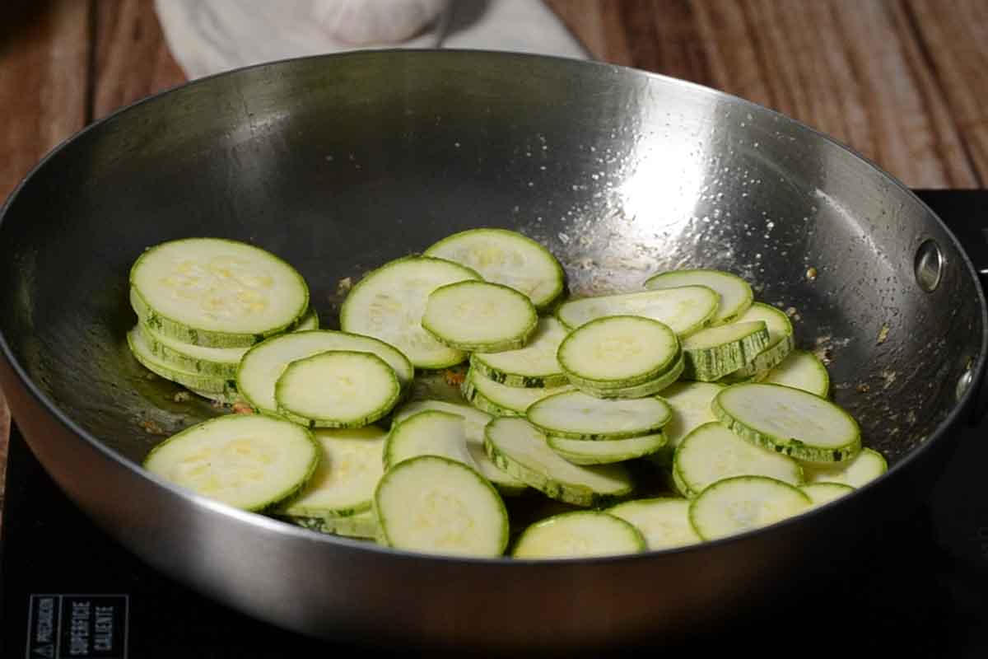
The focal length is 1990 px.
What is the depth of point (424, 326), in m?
0.562
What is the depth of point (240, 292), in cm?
56.6
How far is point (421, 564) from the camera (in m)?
0.421
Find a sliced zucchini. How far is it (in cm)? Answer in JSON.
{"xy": [216, 292], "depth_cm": 56.4}
